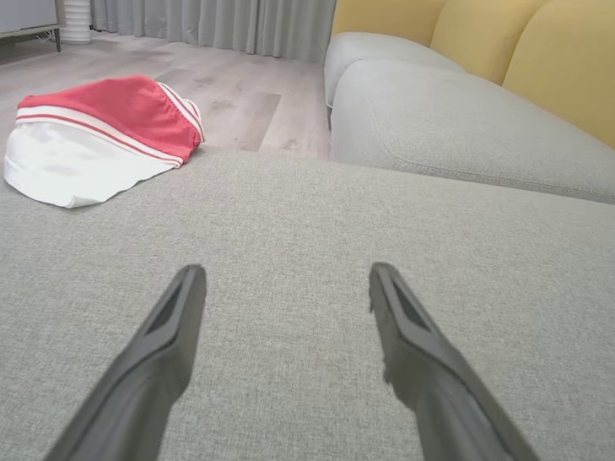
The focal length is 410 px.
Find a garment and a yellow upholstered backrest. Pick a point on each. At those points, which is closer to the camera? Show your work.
Garment: pixel (110, 131), depth ≈ 40.0 cm
Yellow upholstered backrest: pixel (485, 17), depth ≈ 178.8 cm
Compare the depths: 40.0 < 178.8
Answer: garment
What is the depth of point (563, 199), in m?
0.479
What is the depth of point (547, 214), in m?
0.412
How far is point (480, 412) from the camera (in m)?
0.065
